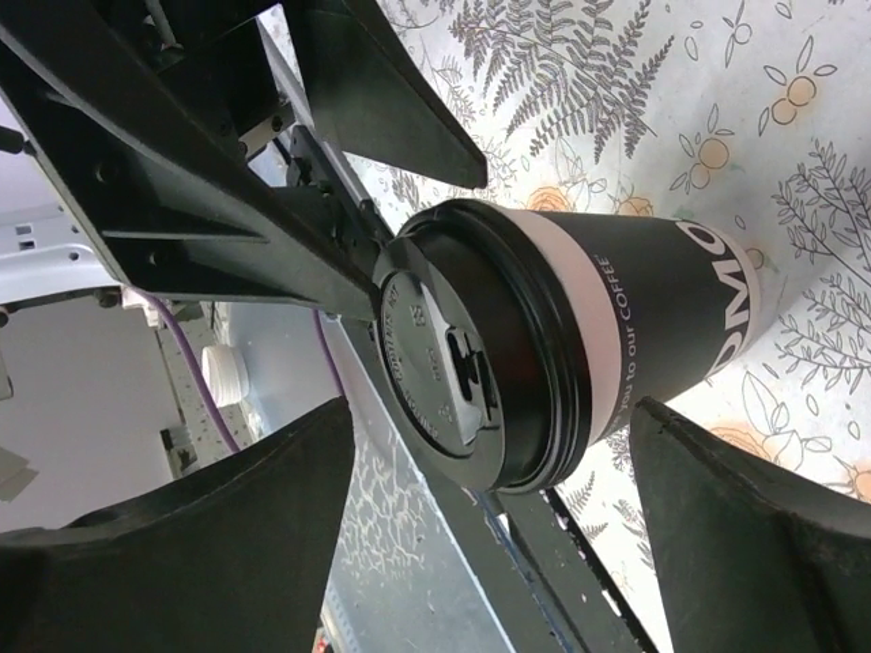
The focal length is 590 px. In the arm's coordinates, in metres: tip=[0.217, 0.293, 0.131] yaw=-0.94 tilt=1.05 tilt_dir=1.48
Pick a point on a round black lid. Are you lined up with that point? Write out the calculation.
Round black lid: pixel (486, 391)
Going straight down, the gripper lands at: (491, 405)
Offset right in the image: about -0.001 m
Offset up in the image: about 0.004 m
Image right, in the arm's axes = (cos(yaw), sin(yaw)) = (cos(-0.94), sin(-0.94)) = (0.590, -0.808)
Image up, in the arm's axes = (-sin(yaw), cos(yaw)) = (0.808, 0.590)
Move = offset right * image right + offset up * image up = -0.001 * (0.590, -0.808) + 0.004 * (0.808, 0.590) = (0.003, 0.003) m
Target = tip + move = (0.217, 0.293) + (0.003, 0.003) = (0.220, 0.296) m
Length of the move = sqrt(0.003^2 + 0.003^2) = 0.004 m
Lined up (within 0.02 m)? 0.004 < 0.02, so yes
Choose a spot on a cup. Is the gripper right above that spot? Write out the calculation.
Cup: pixel (558, 316)
Going straight down, the gripper lands at: (491, 405)
Offset right in the image: about 0.008 m
Offset up in the image: about 0.023 m
Image right, in the arm's axes = (cos(yaw), sin(yaw)) = (cos(-0.94), sin(-0.94)) = (0.590, -0.808)
Image up, in the arm's axes = (-sin(yaw), cos(yaw)) = (0.808, 0.590)
Move = offset right * image right + offset up * image up = 0.008 * (0.590, -0.808) + 0.023 * (0.808, 0.590) = (0.023, 0.007) m
Target = tip + move = (0.217, 0.293) + (0.023, 0.007) = (0.240, 0.300) m
Length of the move = sqrt(0.023^2 + 0.007^2) = 0.024 m
Lined up (within 0.02 m)? 0.024 >= 0.02, so no
